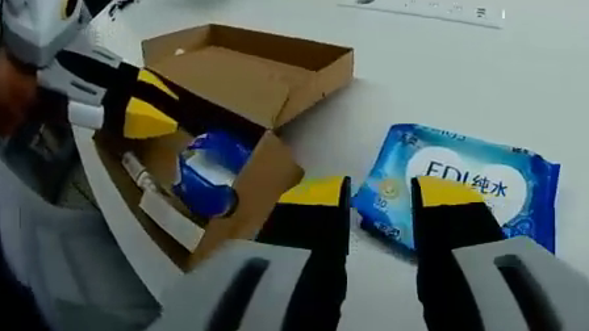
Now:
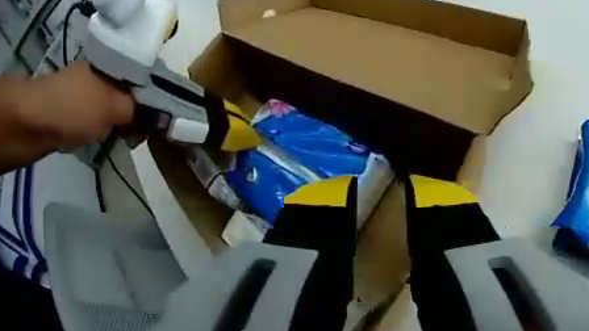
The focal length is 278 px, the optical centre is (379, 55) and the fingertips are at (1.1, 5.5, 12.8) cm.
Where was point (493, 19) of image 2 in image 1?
[326, 48]
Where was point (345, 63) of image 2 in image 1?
[213, 87]
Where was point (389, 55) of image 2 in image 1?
[245, 80]
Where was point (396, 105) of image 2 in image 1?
[231, 111]
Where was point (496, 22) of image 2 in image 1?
[327, 51]
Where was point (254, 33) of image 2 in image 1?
[165, 67]
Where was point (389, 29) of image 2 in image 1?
[259, 61]
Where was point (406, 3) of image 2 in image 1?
[272, 40]
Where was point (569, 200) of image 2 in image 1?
[364, 188]
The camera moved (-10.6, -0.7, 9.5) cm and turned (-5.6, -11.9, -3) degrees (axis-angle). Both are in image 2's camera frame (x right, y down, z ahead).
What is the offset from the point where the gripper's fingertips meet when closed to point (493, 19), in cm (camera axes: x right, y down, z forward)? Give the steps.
Same point in image 1: (326, 48)
Lens distortion: too large to triangulate
Estimated depth ~ 26.4 cm
Right of the camera ~ 11.6 cm
Down from the camera ~ -3.7 cm
From the fingertips = (right, down, depth) - fingertips = (11.6, -3.7, 26.4) - (1.1, 5.5, 12.8) = (10.5, -9.2, 13.6) cm
Between the fingers? no
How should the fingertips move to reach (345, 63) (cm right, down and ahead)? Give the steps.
Same point in image 1: (213, 87)
Lens distortion: too large to triangulate
Estimated depth ~ 22.2 cm
Right of the camera = (x - centre x) * depth / focal length = (345 - 379) * 22.2 / 278 = -2.7 cm
Down from the camera = (y - centre y) * depth / focal length = (63 - 55) * 22.2 / 278 = 0.6 cm
From the fingertips = (right, down, depth) - fingertips = (-2.7, 0.6, 22.2) - (1.1, 5.5, 12.8) = (-3.8, -4.9, 9.4) cm
Between the fingers? no
